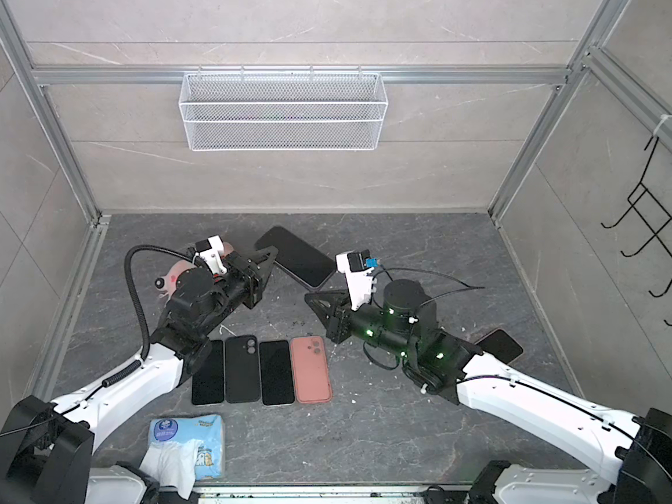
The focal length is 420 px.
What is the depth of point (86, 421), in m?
0.451
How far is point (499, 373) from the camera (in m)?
0.539
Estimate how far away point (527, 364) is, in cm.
94.0
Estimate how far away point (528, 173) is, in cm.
114.3
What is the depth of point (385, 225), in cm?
120.8
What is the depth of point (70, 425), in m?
0.447
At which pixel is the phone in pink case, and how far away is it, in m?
(276, 380), 0.912 m
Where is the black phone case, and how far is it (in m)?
(242, 353), 0.951 m
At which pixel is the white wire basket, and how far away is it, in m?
(239, 111), 0.918 m
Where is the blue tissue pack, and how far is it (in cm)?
(208, 429), 79.4 cm
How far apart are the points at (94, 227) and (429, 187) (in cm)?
98.4
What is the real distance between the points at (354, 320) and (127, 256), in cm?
38.1
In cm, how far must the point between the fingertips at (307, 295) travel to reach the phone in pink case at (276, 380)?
26.2
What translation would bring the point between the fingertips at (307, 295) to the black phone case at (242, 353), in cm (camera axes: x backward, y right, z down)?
-19.9, -13.2, 15.3
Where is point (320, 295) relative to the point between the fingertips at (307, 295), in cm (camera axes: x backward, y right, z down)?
3.5, 2.0, -0.4
